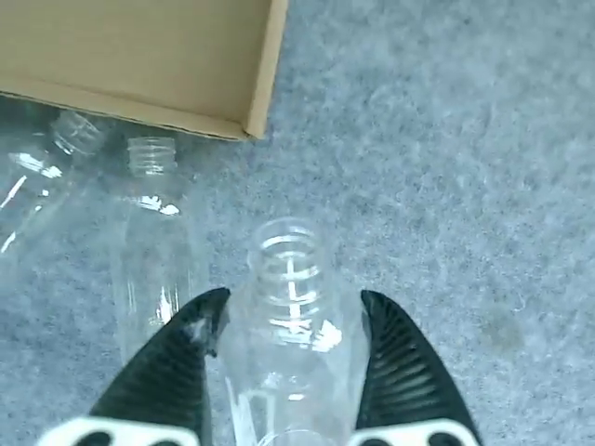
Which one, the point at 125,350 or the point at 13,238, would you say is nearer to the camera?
the point at 13,238

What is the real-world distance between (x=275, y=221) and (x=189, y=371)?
0.120 meters

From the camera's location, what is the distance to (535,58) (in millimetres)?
191

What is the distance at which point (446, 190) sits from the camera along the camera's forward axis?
20.6 centimetres

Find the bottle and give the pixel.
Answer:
(288, 255)

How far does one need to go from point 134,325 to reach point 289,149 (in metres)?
0.123

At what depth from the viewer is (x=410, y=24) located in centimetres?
18.4

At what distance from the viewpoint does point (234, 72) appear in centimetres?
18.5

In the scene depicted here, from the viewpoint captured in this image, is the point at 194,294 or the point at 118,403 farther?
the point at 194,294

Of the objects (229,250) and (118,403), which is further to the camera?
(229,250)

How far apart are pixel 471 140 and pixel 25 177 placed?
210 millimetres

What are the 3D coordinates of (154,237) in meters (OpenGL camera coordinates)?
(-0.075, -0.007, -0.207)

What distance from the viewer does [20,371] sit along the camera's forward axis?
225mm

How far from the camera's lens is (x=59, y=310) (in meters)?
0.216

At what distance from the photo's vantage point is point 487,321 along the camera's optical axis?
0.749 feet

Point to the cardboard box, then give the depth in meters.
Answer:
[138, 55], 0.181 meters

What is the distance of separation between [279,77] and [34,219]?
135 millimetres

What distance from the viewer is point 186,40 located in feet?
0.591

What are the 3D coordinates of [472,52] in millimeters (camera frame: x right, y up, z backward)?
(74, 77, -189)
